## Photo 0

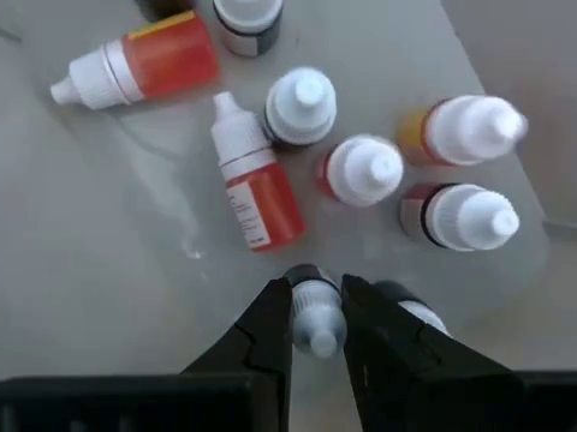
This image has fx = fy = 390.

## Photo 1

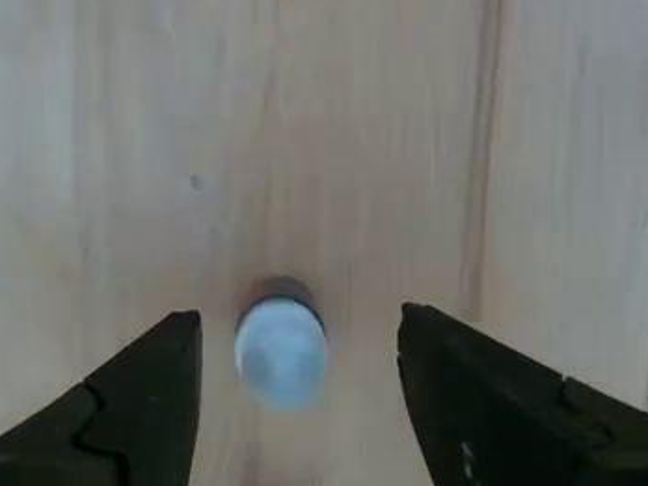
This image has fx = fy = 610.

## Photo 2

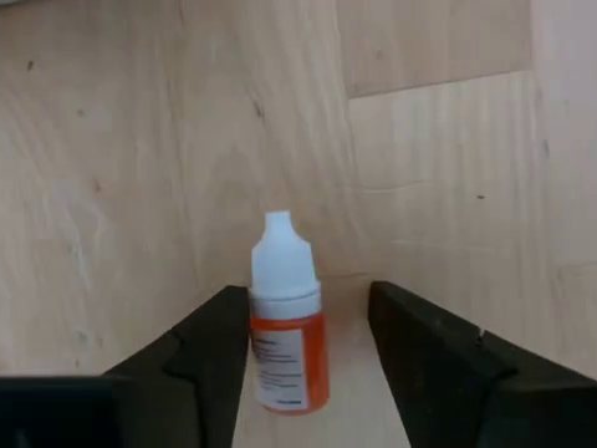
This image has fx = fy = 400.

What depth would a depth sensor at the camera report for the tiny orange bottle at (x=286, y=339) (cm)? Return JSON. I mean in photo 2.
{"result_cm": 8.8}
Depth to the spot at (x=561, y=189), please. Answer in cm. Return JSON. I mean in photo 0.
{"result_cm": 14.6}
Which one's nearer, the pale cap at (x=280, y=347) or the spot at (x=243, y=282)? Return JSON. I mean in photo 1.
{"result": "pale cap at (x=280, y=347)"}
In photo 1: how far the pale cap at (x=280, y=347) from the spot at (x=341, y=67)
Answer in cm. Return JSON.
{"result_cm": 6.5}
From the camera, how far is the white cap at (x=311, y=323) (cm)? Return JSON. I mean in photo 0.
{"result_cm": 9.4}
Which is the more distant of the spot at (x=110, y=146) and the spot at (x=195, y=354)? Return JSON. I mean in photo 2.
{"result": "spot at (x=110, y=146)"}
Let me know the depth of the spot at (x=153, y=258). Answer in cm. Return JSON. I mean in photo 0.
{"result_cm": 13.8}
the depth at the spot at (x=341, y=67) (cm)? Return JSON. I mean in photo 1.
{"result_cm": 13.9}
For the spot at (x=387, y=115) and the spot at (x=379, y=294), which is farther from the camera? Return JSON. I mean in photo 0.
{"result": "spot at (x=387, y=115)"}
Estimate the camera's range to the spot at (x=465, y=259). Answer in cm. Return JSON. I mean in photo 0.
{"result_cm": 15.0}
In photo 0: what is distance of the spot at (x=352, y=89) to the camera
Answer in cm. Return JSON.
{"result_cm": 13.7}
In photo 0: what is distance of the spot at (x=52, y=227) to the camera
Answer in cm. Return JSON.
{"result_cm": 13.4}
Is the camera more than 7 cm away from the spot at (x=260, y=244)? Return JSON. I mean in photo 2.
{"result": true}
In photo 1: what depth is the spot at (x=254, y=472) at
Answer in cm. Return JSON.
{"result_cm": 15.1}
